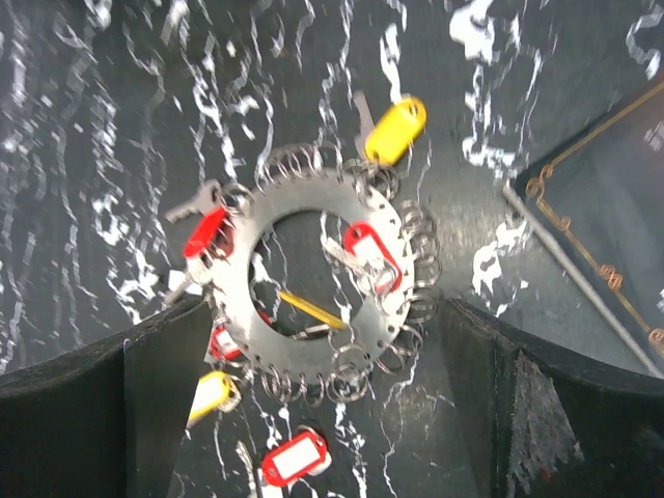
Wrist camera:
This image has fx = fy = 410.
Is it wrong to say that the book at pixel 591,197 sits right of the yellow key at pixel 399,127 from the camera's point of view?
No.
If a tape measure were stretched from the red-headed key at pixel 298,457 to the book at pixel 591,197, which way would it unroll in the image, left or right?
Right.
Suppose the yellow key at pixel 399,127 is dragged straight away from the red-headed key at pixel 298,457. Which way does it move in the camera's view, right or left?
Right.
